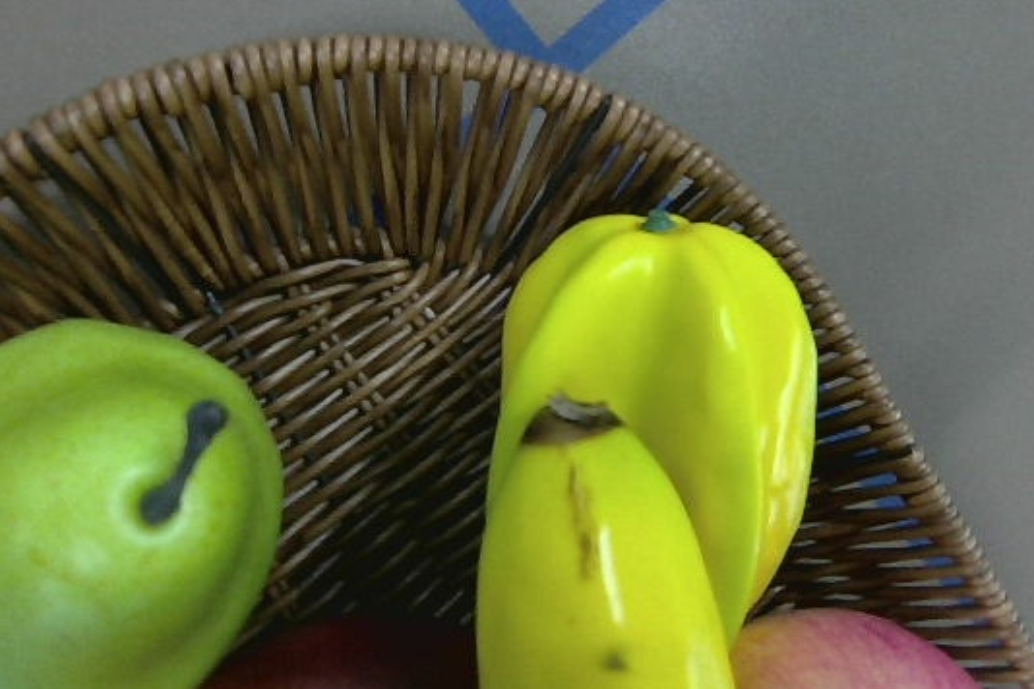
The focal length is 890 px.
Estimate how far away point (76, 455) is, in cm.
12.6
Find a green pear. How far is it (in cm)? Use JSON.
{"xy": [111, 492], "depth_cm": 12.5}
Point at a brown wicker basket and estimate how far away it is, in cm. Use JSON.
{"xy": [326, 211], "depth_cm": 19.8}
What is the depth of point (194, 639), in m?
0.138
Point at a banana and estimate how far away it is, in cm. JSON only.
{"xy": [597, 628], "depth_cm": 12.3}
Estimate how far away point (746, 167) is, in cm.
23.5
